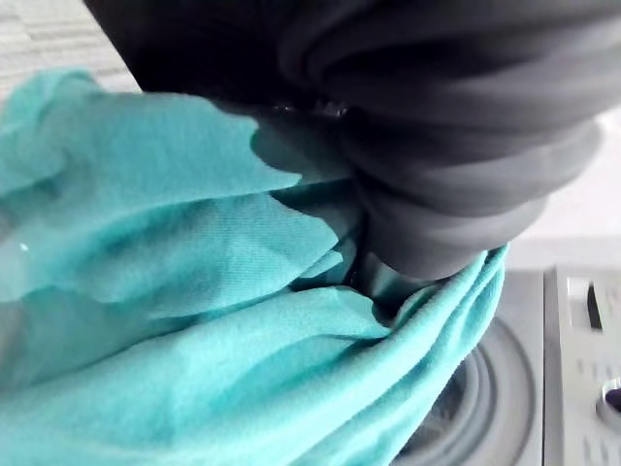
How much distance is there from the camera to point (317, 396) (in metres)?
0.071

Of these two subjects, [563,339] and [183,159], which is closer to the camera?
[183,159]

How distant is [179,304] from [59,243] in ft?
0.092

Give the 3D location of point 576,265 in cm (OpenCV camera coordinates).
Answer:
(38.9, 3.4, 44.4)

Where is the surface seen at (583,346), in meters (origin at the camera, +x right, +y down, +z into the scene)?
(0.311, 0.121, 0.344)

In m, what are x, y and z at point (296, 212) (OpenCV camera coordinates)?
(-0.005, -0.007, 0.071)

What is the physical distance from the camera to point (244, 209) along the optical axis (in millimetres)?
68

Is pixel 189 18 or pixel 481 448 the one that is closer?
pixel 189 18

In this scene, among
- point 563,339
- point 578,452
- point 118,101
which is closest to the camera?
point 118,101

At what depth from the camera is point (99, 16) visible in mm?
73

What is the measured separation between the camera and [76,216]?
0.206ft

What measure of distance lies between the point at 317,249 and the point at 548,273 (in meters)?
0.513

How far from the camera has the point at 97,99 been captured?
6.2 cm

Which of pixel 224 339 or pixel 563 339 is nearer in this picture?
pixel 224 339

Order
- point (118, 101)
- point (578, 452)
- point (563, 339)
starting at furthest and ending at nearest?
point (563, 339), point (578, 452), point (118, 101)

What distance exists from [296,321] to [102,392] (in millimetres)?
43

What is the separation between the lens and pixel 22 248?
0.209 feet

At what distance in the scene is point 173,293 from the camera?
0.220ft

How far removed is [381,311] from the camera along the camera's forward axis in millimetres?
82

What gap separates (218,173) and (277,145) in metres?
0.014

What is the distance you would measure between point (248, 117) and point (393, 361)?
0.224 feet

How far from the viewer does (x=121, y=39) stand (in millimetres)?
77

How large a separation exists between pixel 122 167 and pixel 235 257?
0.030 metres
